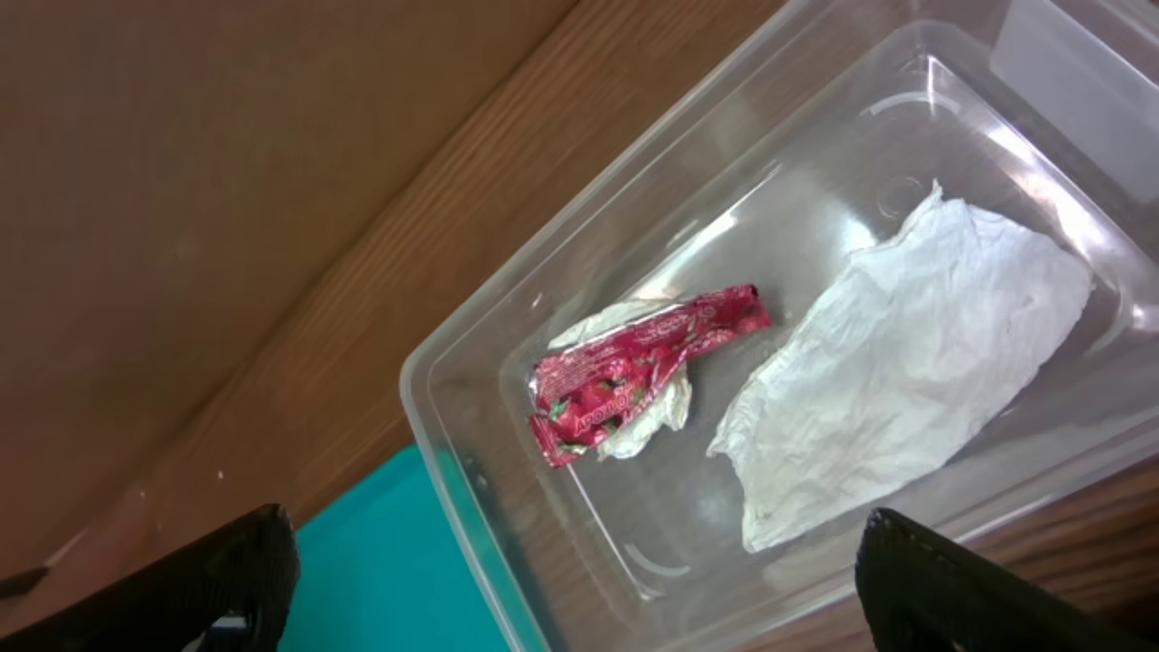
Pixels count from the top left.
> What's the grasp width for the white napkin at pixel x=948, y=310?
Approximately 8.9 cm.
